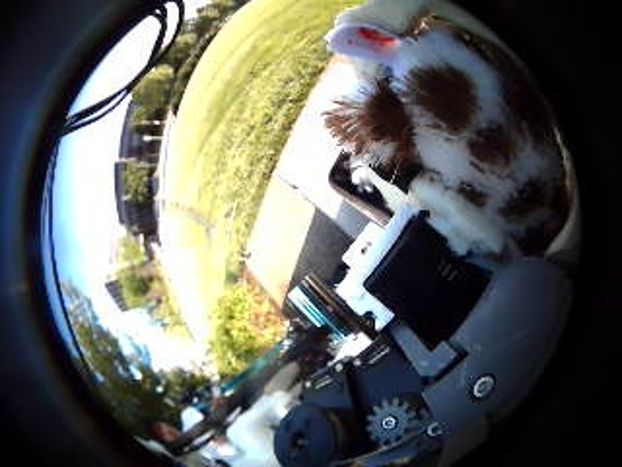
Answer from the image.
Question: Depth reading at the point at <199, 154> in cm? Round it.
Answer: Roughly 272cm.

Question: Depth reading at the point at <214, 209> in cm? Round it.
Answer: Roughly 241cm.

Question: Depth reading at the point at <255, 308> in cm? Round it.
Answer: Roughly 185cm.

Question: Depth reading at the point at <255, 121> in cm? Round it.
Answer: Roughly 146cm.

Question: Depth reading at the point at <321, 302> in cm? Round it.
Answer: Roughly 44cm.

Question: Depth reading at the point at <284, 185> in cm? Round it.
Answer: Roughly 139cm.

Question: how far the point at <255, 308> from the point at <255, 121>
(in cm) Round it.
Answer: Roughly 244cm.

